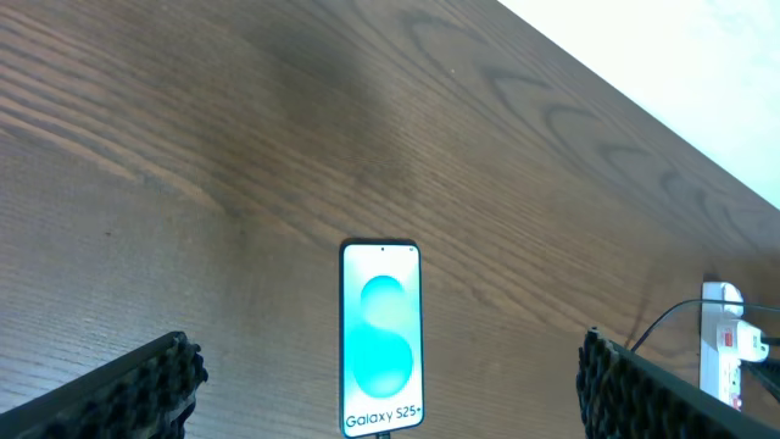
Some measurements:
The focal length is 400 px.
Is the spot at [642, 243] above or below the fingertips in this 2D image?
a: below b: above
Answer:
b
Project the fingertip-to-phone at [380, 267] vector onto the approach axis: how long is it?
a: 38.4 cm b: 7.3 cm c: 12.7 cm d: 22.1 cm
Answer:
d
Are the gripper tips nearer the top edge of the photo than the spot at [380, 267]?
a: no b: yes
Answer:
a
